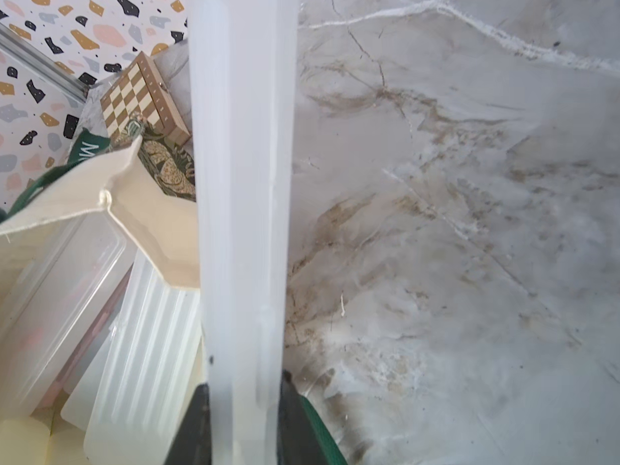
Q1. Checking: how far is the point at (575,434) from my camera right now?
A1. 22.3cm, roughly.

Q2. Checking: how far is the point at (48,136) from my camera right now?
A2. 65.4cm, roughly.

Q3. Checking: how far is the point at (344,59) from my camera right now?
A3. 37.7cm, roughly.

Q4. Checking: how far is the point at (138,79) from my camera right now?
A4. 51.3cm, roughly.

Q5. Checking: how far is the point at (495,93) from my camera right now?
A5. 29.9cm, roughly.

